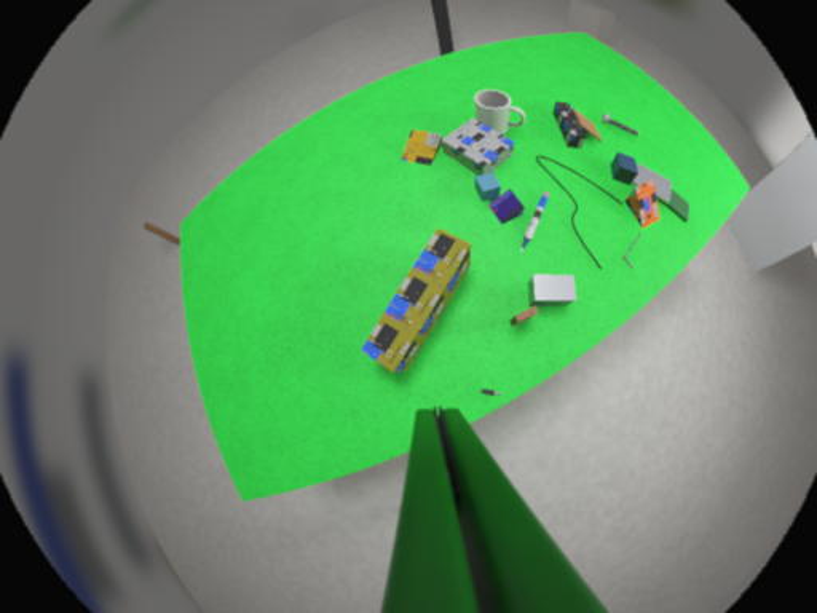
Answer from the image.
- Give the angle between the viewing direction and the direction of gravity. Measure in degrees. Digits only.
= 17
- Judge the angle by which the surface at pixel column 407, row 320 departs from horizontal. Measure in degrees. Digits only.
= 0
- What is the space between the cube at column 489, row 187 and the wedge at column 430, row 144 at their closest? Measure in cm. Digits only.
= 10.6
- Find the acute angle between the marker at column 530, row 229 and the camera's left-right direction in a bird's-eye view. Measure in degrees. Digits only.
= 59
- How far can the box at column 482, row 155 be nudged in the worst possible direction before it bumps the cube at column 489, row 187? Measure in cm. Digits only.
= 1.4
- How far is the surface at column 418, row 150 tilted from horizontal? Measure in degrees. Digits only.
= 23
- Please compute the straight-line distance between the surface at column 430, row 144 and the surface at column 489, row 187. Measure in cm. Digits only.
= 17.4
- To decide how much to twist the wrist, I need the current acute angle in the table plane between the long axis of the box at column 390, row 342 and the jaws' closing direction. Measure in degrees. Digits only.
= 57
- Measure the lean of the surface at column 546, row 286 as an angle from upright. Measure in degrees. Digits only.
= 90
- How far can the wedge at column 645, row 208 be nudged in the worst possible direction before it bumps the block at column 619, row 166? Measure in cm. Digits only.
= 2.7
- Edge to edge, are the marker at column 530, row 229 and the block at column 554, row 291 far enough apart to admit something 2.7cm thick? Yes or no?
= yes
